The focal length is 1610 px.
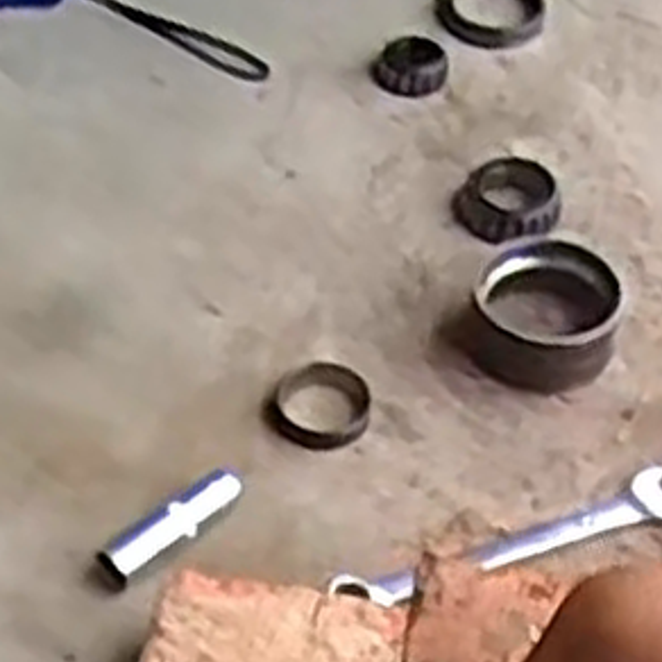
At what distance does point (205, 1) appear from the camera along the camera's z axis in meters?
1.07

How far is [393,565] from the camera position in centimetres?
76.5

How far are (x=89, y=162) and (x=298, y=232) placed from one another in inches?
5.16

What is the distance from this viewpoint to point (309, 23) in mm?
1035

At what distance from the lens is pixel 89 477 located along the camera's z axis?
788 millimetres

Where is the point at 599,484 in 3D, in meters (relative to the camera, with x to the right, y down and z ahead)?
(0.134, 0.077, 0.817)

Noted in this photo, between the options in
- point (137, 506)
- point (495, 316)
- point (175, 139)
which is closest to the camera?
point (137, 506)

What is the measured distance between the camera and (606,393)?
85.2cm

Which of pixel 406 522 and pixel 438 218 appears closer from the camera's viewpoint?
pixel 406 522

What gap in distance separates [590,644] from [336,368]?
673 mm

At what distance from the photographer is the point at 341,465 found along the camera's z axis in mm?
802

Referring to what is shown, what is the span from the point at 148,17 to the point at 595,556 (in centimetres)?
46.6

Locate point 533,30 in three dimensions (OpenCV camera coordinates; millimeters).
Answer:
(126, -188, 1051)

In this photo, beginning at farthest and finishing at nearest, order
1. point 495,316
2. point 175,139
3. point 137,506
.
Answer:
point 175,139 → point 495,316 → point 137,506

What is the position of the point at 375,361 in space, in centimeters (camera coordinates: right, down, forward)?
(2.3, 1.6, 85.4)

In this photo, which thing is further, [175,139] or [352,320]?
[175,139]

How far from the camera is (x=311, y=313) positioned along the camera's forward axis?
0.89m

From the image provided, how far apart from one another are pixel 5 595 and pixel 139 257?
0.787 ft

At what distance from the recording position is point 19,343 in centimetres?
85.1

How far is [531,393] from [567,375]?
21 millimetres

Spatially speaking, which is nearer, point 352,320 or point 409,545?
point 409,545

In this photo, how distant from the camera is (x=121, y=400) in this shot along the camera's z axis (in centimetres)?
82.7

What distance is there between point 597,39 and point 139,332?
0.37 m
